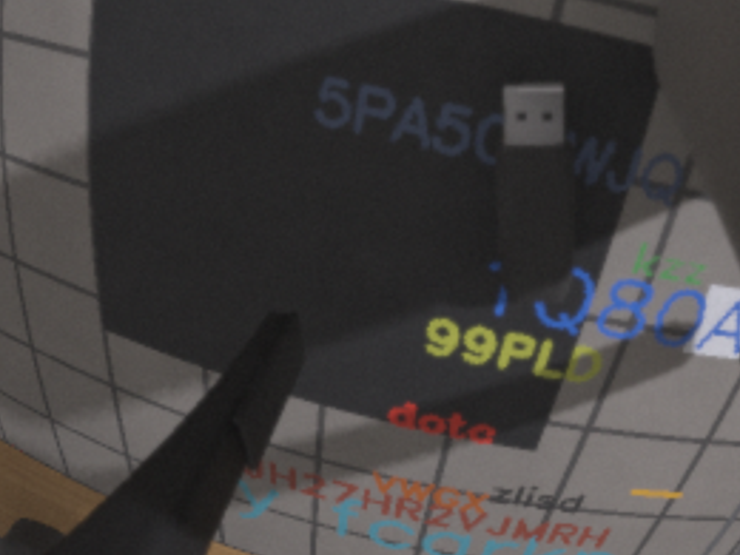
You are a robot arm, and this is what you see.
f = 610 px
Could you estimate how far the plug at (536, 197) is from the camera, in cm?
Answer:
12.0
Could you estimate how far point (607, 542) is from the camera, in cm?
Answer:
18.7
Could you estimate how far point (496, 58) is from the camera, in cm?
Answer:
11.7
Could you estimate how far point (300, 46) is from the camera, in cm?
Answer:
12.6
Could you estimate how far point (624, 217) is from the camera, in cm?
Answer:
12.8
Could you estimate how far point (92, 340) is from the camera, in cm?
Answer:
19.1
